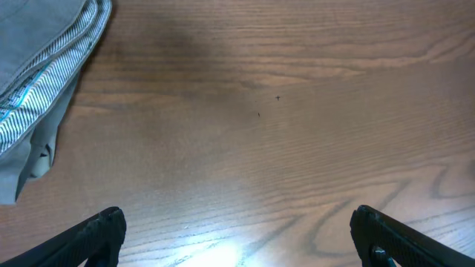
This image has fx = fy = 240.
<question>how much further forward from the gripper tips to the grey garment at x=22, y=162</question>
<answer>3.8 in</answer>
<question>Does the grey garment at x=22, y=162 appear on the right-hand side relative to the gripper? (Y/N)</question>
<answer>N</answer>
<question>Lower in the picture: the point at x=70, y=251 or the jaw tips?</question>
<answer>the point at x=70, y=251</answer>
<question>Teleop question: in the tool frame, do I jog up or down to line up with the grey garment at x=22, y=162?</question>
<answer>down</answer>
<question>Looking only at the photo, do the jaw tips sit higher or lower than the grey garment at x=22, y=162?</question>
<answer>lower</answer>
